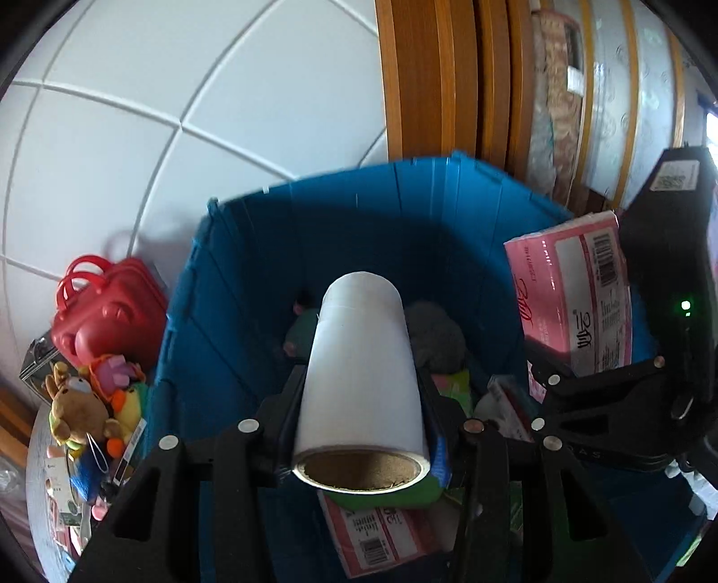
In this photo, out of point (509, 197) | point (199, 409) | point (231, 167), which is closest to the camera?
point (199, 409)

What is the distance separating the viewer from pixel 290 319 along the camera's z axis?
18.03 inches

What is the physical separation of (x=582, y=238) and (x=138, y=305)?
1.899ft

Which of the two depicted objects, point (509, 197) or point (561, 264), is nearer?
point (561, 264)

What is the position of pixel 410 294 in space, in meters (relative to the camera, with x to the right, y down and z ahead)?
(0.098, -0.017, 0.524)

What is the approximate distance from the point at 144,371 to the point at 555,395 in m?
0.60

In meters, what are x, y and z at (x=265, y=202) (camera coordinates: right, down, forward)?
(-0.128, -0.137, 0.345)

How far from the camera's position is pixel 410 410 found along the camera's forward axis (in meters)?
0.08

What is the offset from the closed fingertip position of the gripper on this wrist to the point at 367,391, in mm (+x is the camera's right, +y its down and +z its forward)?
(3, -8, -49)

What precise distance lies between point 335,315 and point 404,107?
52.5 centimetres

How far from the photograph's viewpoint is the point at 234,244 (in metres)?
0.32

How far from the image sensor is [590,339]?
0.10m

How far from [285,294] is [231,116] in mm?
359

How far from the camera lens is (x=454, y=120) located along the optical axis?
1.544 feet

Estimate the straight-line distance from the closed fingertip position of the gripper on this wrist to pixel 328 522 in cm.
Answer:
20.1

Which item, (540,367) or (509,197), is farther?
(509,197)

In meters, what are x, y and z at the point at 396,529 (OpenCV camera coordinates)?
(0.036, 0.218, 0.198)

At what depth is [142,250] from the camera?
44.3 cm

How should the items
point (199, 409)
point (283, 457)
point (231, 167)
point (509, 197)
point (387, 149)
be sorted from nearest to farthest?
point (283, 457)
point (199, 409)
point (509, 197)
point (231, 167)
point (387, 149)

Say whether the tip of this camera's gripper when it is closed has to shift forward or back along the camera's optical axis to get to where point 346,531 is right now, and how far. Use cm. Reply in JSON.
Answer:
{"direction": "forward", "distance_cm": 7.0}

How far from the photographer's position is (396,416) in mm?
76

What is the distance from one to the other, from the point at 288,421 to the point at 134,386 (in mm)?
463

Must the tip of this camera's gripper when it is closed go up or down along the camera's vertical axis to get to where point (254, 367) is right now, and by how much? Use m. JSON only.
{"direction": "down", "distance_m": 0.030}

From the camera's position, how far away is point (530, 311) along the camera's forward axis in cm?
12.8

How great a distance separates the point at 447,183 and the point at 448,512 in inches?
18.04

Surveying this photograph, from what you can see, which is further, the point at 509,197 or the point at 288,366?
the point at 288,366

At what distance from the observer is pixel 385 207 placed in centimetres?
40.0
